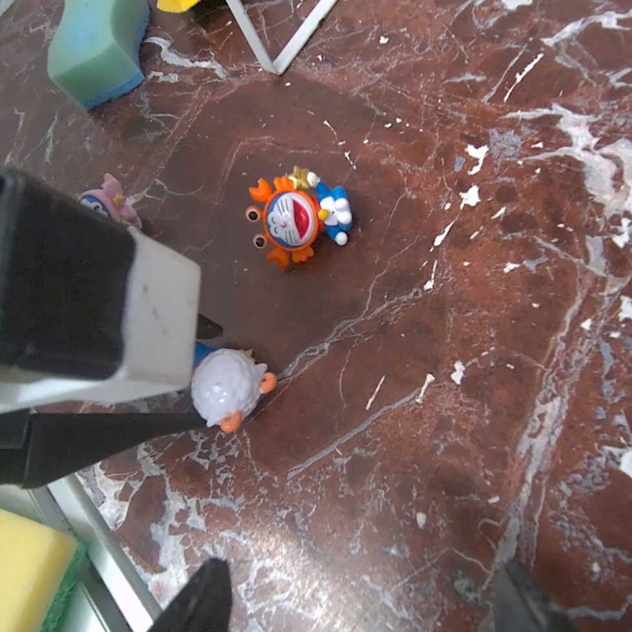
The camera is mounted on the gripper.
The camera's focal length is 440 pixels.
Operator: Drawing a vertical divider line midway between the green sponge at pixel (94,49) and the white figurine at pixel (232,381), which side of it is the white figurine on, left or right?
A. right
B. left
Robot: A.
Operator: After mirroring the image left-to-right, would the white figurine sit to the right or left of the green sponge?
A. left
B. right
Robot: A.
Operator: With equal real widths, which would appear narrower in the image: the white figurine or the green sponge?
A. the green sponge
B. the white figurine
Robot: A.
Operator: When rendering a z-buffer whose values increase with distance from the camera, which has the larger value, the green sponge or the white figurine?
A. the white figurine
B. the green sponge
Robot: B.
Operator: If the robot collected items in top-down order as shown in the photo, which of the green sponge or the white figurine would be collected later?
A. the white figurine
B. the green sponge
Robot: A.
